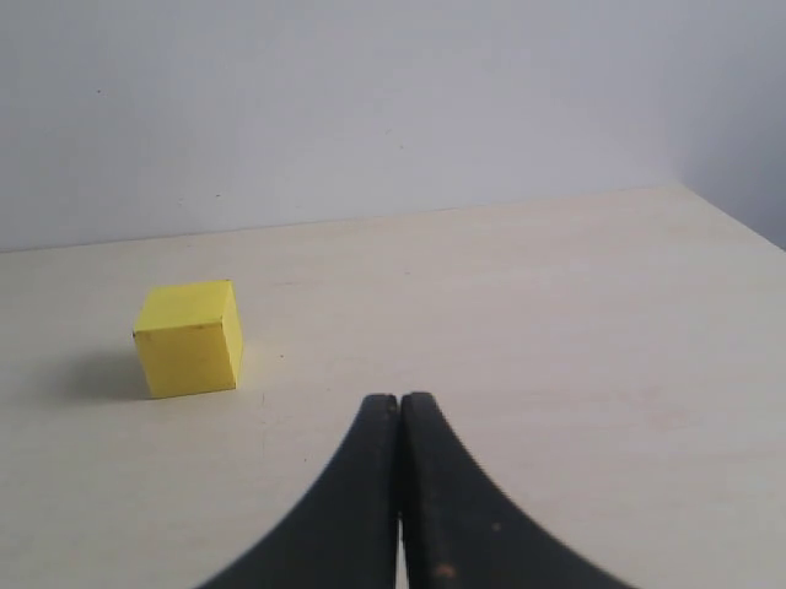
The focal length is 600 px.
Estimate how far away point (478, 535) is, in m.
0.070
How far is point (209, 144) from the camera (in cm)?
56.2
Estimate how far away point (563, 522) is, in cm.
29.7
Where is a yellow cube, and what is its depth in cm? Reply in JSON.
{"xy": [189, 336], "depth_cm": 37.1}
